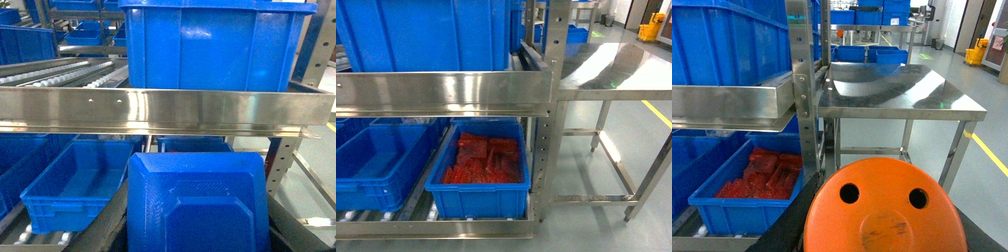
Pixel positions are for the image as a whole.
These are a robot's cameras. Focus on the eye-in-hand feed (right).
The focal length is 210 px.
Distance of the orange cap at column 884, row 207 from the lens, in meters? 0.067
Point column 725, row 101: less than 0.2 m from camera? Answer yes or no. No
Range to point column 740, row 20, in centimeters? 44.3
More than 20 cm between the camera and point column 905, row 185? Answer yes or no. No
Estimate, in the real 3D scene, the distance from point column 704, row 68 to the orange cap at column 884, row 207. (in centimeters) 49.1
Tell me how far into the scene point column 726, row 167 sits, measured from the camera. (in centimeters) 87.9
